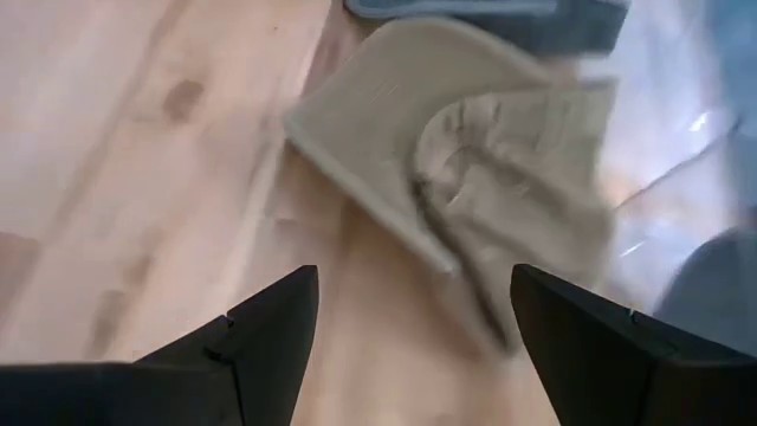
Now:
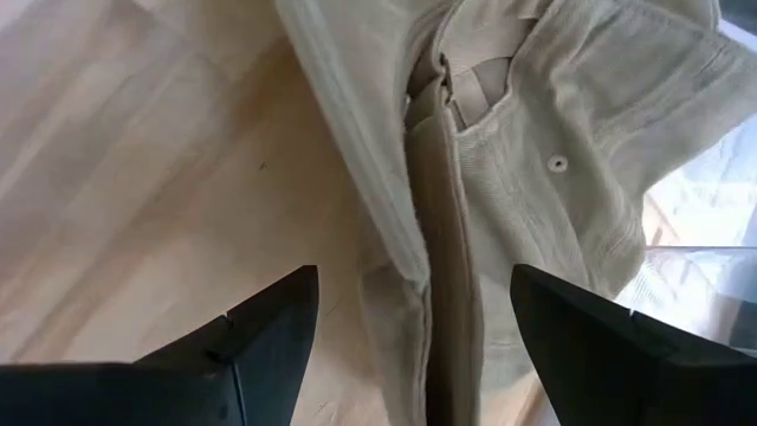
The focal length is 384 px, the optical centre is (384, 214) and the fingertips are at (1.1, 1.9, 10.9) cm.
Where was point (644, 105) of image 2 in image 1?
[547, 133]
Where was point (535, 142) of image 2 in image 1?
[499, 183]
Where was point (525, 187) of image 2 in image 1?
[506, 210]
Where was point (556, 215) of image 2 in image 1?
[537, 221]
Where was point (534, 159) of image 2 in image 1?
[503, 192]
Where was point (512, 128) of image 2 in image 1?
[481, 182]
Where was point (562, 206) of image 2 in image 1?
[538, 214]
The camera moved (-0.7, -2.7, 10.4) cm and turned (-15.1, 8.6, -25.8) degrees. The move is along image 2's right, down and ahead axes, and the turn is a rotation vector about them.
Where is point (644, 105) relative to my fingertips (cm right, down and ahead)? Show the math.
Match in image 1: (547, 133)
Lens distortion: small
With the camera's turn undone = (547, 133) rotated by (15.1, -8.6, 25.8) degrees = (534, 101)
Shift in x = 534 - 644 = -110 px
Pixels from centre = 534 - 384 = 150 px
Depth = (focal length * move right - pixels from centre * move ahead) / shift = (384 * (-0.7) - 150 * 10.4) / (-110) = (-268.8 - 1560) / (-110) = -1828.8 / (-110) = 16.6 cm
Right of the camera ≈ 11.4 cm
Down from the camera ≈ -4.7 cm
From the fingertips = (right, down, depth) - fingertips = (11.4, -4.7, 16.6) - (1.1, 1.9, 10.9) = (10.3, -6.6, 5.7) cm
Would the fingertips close on that exact spot? no
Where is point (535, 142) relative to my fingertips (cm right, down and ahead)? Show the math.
Match in image 1: (499, 183)
Lens distortion: small
With the camera's turn undone = (499, 183) rotated by (15.1, -8.6, 25.8) degrees = (468, 125)
Shift in x = 468 - 535 = -67 px
Pixels from centre = 468 - 384 = 84 px
Depth = (focal length * move right - pixels from centre * move ahead) / shift = (384 * (-0.7) - 84 * 10.4) / (-67) = (-268.8 - 873.6) / (-67) = -1142.4 / (-67) = 17.1 cm
Right of the camera = (x - centre x) * depth / focal length = (535 - 384) * 17.1 / 384 = 6.7 cm
Down from the camera = (y - centre y) * depth / focal length = (142 - 214) * 17.1 / 384 = -3.2 cm
From the fingertips = (right, down, depth) - fingertips = (6.7, -3.2, 17.1) - (1.1, 1.9, 10.9) = (5.6, -5.1, 6.2) cm
Would the fingertips close on that exact spot? no
